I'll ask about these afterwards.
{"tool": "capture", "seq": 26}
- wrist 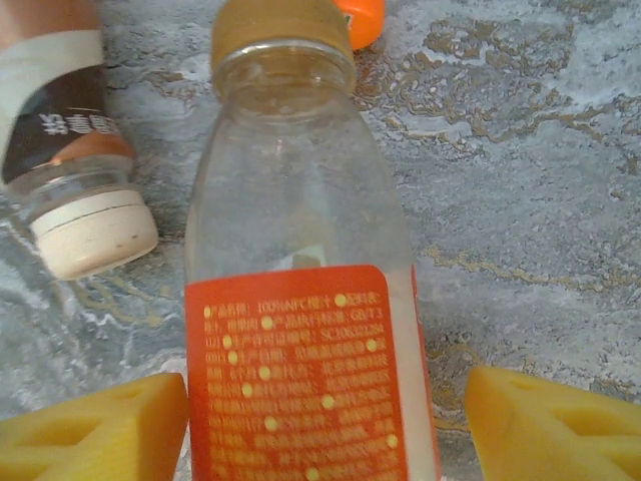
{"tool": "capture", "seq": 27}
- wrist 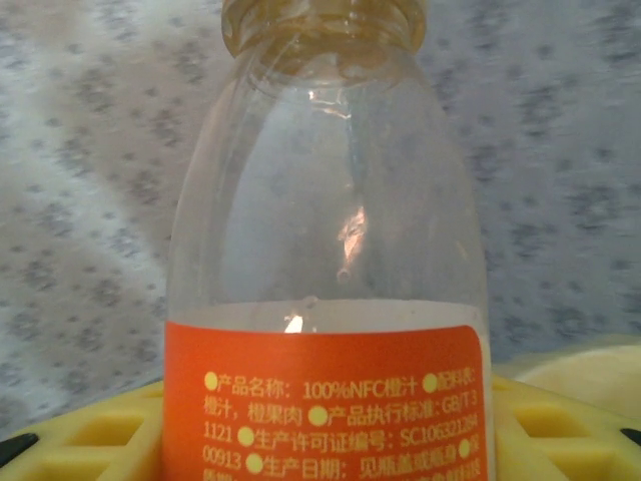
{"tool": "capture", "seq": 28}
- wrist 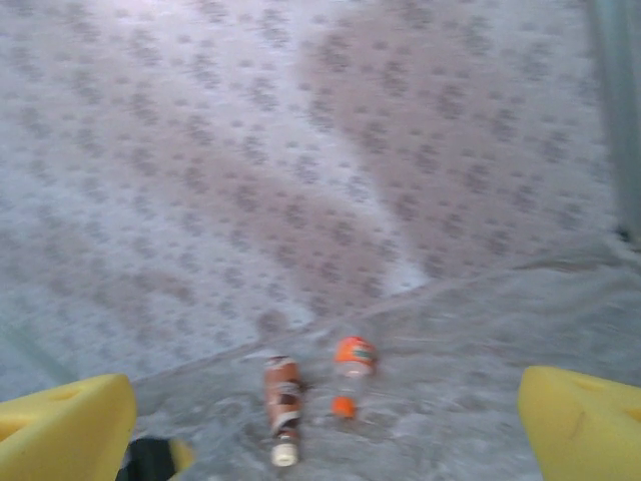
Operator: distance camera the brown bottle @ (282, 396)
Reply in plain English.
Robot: It's about 60.3 centimetres away.
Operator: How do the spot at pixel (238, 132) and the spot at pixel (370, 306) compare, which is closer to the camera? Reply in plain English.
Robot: The spot at pixel (238, 132).
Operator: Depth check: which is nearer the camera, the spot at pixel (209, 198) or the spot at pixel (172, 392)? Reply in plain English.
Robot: The spot at pixel (209, 198) sits closer.
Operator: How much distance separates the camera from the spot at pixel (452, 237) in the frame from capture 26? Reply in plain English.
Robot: Around 12.9 centimetres.
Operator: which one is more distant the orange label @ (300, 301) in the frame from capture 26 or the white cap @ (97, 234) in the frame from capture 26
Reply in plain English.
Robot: The white cap is the more distant one.
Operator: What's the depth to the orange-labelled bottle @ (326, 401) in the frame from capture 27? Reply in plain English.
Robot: Maybe 5.4 centimetres.
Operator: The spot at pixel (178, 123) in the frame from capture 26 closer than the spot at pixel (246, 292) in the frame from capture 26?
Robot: No
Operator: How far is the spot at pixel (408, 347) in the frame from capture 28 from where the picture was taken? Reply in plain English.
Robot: It's about 62.5 centimetres away.
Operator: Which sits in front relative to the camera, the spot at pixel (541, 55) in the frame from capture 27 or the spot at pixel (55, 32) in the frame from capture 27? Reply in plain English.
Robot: That would be the spot at pixel (541, 55) in the frame from capture 27.
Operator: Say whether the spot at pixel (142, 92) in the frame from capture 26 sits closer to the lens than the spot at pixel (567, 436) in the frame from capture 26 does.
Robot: No
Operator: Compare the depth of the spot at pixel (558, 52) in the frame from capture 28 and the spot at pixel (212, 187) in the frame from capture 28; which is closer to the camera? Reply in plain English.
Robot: The spot at pixel (558, 52) in the frame from capture 28 is nearer the lens.
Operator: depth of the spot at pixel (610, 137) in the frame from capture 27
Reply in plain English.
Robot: The depth is 26.8 centimetres.
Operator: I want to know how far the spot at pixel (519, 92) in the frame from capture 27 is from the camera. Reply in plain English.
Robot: It's 32.2 centimetres away.
